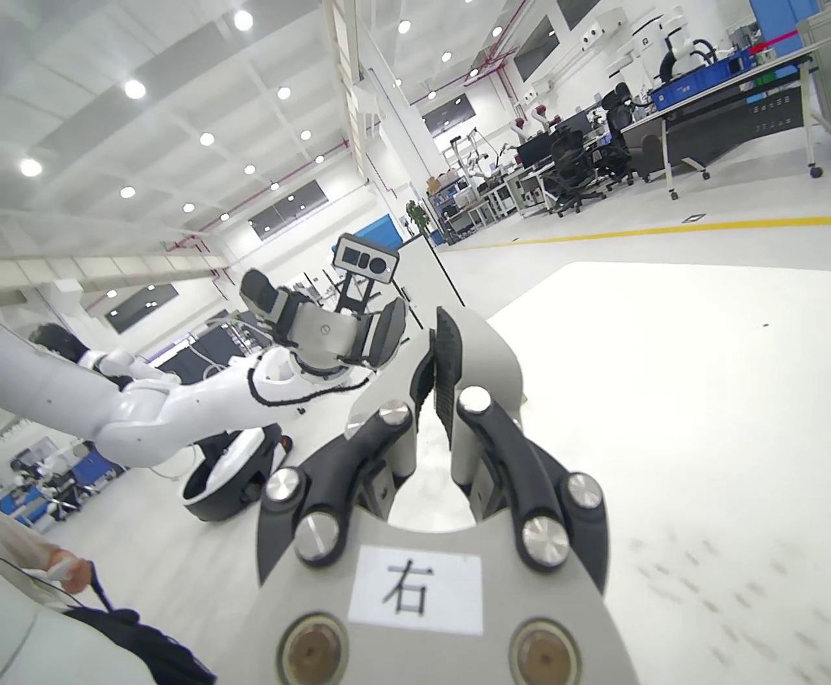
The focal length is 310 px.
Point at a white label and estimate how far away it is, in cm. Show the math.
Position in the image: (402, 588)
Edges: (353, 584), (481, 596)
Size in pixels = √((481 − 353)² + (596 − 584)²) = 129 px
Real size ≈ 2.1 cm
Depth = focal length × real size ÷ size in pixels = 310 × 2.1 ÷ 129 = 5.0 cm
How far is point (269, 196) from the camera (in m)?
6.387
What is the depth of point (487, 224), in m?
6.777
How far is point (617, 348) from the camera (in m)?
0.363
